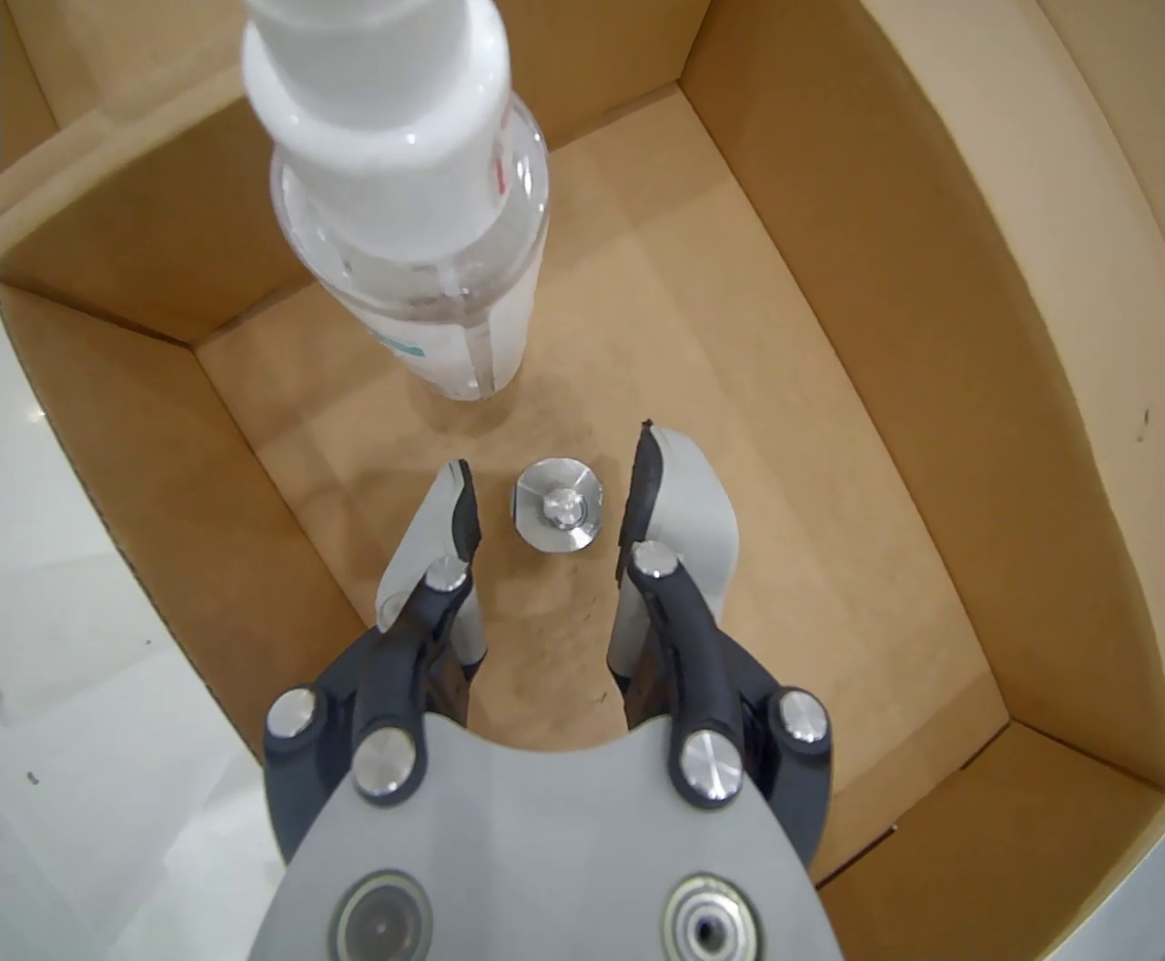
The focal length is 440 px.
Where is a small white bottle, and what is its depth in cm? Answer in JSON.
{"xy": [410, 171], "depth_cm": 4.3}
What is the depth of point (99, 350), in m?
0.102
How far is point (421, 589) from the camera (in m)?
0.085
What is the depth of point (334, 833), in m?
0.049
